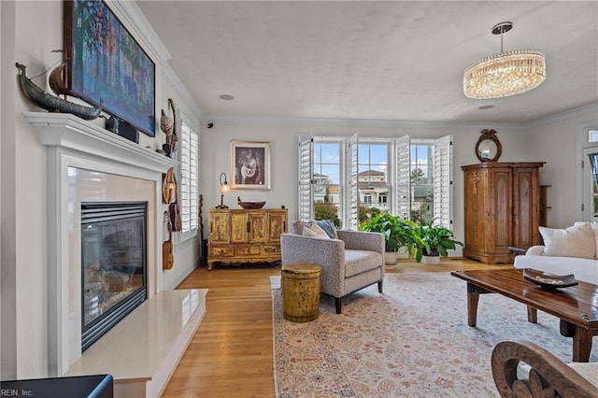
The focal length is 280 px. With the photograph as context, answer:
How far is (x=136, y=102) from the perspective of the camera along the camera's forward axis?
222cm

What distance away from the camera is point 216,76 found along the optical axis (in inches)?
127

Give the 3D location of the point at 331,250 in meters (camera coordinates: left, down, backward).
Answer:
(-0.31, 0.49, -2.67)

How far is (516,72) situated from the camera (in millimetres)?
2180

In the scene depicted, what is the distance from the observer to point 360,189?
17.3 feet

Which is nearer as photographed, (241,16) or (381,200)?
(241,16)

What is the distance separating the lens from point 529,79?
226cm

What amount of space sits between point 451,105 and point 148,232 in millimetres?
4427

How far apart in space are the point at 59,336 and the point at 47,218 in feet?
1.86

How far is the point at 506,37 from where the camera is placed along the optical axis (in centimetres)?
247

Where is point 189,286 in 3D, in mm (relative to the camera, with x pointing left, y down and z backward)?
(1363, 1085, -3492)

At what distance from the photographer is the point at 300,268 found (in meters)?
2.52

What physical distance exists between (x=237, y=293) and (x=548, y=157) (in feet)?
19.0

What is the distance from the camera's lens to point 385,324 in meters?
2.41

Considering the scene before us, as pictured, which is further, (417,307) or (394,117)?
(394,117)

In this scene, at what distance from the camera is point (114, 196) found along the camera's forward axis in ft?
6.22

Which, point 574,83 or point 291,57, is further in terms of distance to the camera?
point 574,83

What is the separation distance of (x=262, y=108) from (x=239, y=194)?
4.87 ft

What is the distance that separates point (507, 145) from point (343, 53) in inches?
177

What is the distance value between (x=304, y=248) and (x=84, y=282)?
182 centimetres

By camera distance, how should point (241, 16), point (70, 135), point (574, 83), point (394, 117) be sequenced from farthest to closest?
point (394, 117) → point (574, 83) → point (241, 16) → point (70, 135)

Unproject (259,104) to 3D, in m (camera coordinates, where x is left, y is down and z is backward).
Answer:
(0.59, -1.42, -4.20)

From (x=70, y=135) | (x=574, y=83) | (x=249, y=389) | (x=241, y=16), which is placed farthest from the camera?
(x=574, y=83)
